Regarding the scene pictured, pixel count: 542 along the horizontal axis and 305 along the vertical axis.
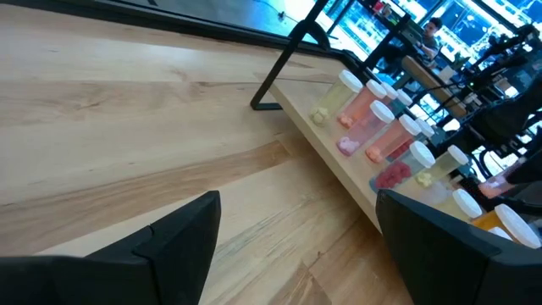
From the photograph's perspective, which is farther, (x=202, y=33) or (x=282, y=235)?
(x=202, y=33)

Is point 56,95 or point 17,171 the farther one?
point 56,95

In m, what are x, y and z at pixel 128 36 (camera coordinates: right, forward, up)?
(-0.157, 0.294, 0.129)

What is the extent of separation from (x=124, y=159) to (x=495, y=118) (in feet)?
2.201

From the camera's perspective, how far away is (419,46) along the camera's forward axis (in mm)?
3141

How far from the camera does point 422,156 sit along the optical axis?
0.819 ft

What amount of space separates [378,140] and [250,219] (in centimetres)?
18.6

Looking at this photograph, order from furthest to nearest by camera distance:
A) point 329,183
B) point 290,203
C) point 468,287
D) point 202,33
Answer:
point 202,33 > point 329,183 > point 290,203 > point 468,287

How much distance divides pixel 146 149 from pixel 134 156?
1.2 centimetres

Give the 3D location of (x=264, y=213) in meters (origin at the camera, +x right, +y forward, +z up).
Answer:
(-0.008, 0.243, -0.051)

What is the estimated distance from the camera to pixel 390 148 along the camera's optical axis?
0.314 metres

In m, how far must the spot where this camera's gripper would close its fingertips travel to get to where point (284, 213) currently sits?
0.149

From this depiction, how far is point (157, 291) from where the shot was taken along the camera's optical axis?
2.39 inches

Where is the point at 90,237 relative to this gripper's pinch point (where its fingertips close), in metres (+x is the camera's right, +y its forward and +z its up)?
(-0.117, 0.049, -0.029)

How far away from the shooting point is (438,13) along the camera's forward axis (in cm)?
309.3

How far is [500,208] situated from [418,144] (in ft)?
0.342

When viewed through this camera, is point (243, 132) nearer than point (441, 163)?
Yes

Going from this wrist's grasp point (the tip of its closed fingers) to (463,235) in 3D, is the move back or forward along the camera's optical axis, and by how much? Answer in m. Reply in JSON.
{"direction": "back", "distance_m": 0.042}

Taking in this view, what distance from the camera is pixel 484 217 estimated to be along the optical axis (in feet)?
0.916

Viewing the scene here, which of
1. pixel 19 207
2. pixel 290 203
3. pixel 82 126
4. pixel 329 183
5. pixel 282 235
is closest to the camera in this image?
pixel 19 207

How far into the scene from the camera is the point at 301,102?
0.321 m

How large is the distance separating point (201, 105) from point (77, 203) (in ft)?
0.508

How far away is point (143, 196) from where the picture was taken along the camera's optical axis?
0.628ft

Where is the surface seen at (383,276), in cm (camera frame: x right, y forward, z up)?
(11.0, 27.4, -12.2)

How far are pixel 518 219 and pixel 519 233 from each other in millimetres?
28

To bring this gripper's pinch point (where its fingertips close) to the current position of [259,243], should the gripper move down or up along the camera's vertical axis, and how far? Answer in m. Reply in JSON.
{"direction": "down", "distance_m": 0.052}

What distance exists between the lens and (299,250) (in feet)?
0.779
